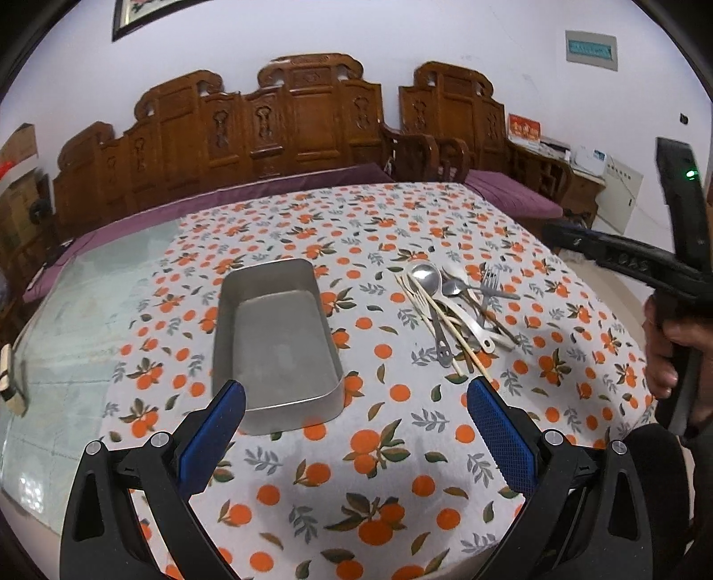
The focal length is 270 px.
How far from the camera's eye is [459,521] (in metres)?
0.168

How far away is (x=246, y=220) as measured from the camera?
22.99 inches

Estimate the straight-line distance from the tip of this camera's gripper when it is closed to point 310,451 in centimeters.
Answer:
14.6

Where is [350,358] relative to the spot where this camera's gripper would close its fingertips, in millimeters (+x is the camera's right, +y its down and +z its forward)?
(-6, 27, 176)

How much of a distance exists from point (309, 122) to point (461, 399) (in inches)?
52.94

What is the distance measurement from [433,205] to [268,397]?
0.572 m

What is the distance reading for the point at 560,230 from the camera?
0.166 meters

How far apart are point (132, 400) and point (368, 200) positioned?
0.634 metres

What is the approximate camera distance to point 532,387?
264 mm

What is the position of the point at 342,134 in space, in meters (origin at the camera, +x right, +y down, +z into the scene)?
(-0.068, -0.836, 1.174)

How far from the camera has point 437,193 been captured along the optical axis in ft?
2.292

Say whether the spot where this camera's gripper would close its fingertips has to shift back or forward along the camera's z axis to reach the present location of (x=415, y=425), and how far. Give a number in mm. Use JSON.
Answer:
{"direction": "forward", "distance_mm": 114}

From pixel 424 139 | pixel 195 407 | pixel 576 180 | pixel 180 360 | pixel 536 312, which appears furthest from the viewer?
pixel 576 180

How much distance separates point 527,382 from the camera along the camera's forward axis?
0.270 meters

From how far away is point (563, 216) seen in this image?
102.3 centimetres

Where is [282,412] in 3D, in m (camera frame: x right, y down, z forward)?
(-0.062, 0.092, 0.213)

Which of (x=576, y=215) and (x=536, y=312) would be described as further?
(x=576, y=215)

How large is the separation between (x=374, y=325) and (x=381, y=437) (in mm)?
144

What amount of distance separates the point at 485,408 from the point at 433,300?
0.285m

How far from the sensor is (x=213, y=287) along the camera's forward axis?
403mm

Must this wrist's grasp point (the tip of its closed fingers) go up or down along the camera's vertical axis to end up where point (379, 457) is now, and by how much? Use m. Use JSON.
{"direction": "down", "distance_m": 0.105}

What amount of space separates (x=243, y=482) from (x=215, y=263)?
38.4 cm

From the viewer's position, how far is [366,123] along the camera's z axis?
1.168 metres

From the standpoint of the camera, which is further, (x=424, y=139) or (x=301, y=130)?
(x=301, y=130)

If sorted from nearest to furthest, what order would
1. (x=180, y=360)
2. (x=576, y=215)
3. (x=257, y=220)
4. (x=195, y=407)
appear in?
(x=195, y=407), (x=180, y=360), (x=257, y=220), (x=576, y=215)

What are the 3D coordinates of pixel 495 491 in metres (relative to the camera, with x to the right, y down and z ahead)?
(0.129, 0.174, 0.184)

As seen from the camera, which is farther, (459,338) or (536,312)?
(536,312)
